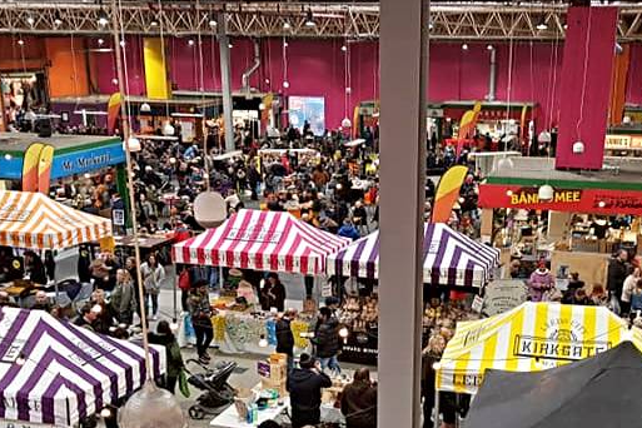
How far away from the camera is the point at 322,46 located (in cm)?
3462

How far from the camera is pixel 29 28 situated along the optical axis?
34591 mm

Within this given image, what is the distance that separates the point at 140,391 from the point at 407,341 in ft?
5.39

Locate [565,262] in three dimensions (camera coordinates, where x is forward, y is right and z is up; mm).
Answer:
(14445, 4390, -856)

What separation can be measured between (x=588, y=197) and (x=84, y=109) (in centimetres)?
2385

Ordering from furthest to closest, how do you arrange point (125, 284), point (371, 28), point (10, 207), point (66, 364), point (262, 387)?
point (371, 28) → point (10, 207) → point (125, 284) → point (262, 387) → point (66, 364)

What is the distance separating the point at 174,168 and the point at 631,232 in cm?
1366

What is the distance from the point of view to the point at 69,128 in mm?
32772

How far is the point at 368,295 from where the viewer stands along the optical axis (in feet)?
38.5

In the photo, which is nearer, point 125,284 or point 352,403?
point 352,403

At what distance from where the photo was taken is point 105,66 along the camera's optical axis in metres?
39.4

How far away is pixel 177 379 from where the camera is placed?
9792mm

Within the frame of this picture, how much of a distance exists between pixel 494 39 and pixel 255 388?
22610 millimetres

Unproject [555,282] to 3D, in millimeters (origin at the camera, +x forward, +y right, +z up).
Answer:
(12939, 3774, -1091)

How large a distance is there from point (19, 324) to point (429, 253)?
17.4 ft

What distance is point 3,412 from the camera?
6.89 m

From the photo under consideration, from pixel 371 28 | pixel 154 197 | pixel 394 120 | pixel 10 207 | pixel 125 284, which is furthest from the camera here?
pixel 371 28

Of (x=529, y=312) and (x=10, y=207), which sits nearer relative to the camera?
(x=529, y=312)

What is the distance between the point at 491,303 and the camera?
11173mm

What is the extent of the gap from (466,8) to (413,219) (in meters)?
19.6

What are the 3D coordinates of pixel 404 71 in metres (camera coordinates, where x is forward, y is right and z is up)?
(4.80, 0.49, 0.81)

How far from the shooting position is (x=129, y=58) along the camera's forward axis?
123 feet

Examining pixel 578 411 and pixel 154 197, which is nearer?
pixel 578 411
